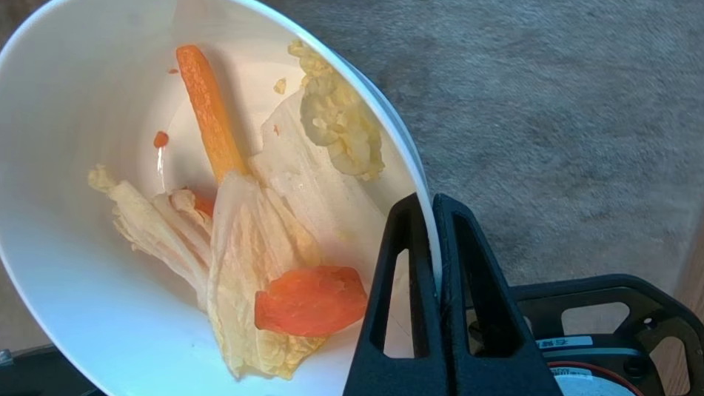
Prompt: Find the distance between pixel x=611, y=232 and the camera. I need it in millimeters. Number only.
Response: 725

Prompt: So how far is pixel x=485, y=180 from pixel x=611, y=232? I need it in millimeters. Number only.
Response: 217

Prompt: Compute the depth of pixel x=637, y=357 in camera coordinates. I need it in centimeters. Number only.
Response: 23.2

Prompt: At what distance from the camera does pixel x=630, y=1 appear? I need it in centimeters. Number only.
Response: 63.8

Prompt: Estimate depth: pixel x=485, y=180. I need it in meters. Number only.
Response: 0.759

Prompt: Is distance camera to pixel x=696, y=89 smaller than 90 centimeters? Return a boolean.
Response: true

